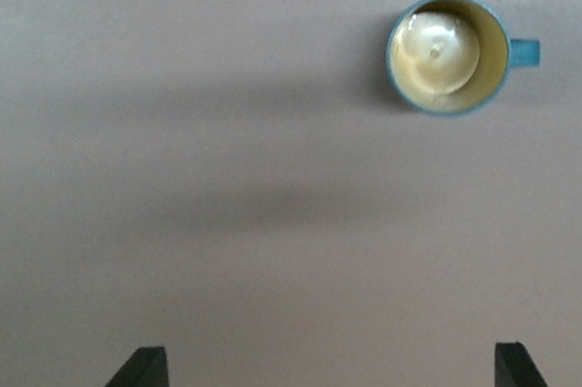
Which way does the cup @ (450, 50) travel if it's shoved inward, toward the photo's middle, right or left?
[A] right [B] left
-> [B]
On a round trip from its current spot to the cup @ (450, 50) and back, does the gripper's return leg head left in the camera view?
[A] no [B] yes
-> [B]
